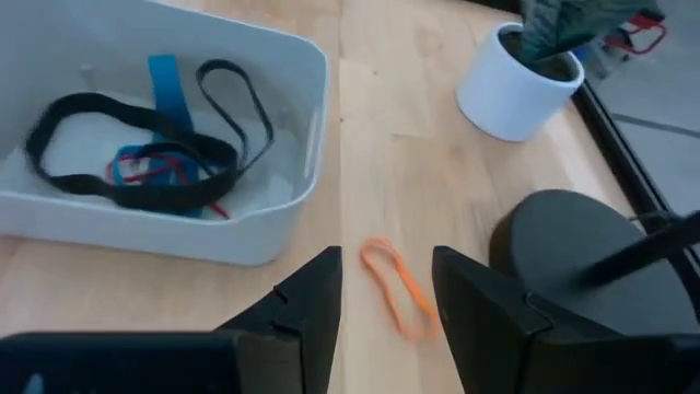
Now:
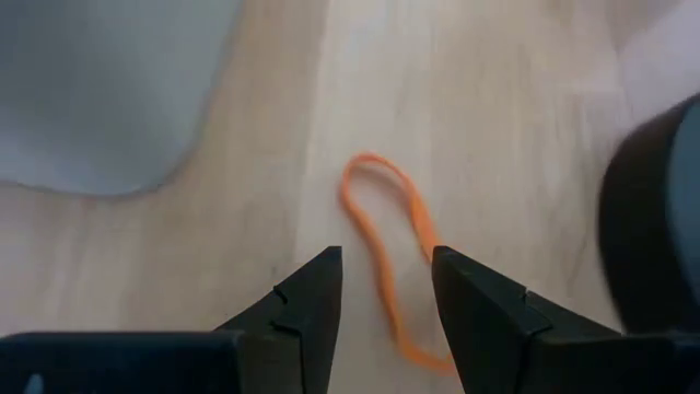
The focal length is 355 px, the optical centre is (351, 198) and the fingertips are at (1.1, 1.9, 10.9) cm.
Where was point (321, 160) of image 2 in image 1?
[349, 243]
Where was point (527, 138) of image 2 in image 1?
[450, 226]
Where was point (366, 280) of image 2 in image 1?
[379, 301]
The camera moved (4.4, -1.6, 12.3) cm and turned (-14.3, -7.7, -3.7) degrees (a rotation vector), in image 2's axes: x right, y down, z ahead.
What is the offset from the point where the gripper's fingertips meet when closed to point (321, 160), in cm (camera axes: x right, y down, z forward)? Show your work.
In image 1: (349, 243)
Lens distortion: small
With the camera's turn undone = (349, 243) rotated by (14.3, 7.7, 3.7) degrees = (397, 155)
Shift in x = 397 − 321 = 76 px
Pixels from centre = 397 − 351 = 46 px
Depth = (focal length × move right − pixels from centre × move ahead) ÷ shift = (355 × 4.4 − 46 × 12.3) ÷ 76 = (1562 − 565.8) ÷ 76 = 996.2 ÷ 76 = 13.1 cm
Right of the camera = (x − centre x) × depth ÷ focal length = (321 − 351) × 13.1 ÷ 355 = -1.1 cm
Down from the camera = (y − centre y) × depth ÷ focal length = (160 − 198) × 13.1 ÷ 355 = -1.4 cm
From the fingertips = (right, down, depth) − fingertips = (-1.1, -1.4, 13.1) − (1.1, 1.9, 10.9) = (-2.2, -3.3, 2.2) cm
Would the fingertips close on that exact spot? no
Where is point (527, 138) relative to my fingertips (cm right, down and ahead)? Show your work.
In image 1: (450, 226)
Lens distortion: small, but the parallax is too slight for a reliable depth
Estimated depth ≈ 14.9 cm
Right of the camera = (x − centre x) × depth ÷ focal length = (527 − 351) × 14.9 ÷ 355 = 7.4 cm
Down from the camera = (y − centre y) × depth ÷ focal length = (138 − 198) × 14.9 ÷ 355 = -2.5 cm
From the fingertips = (right, down, depth) − fingertips = (7.4, -2.5, 14.9) − (1.1, 1.9, 10.9) = (6.3, -4.4, 4.0) cm
Would the fingertips close on that exact spot? no
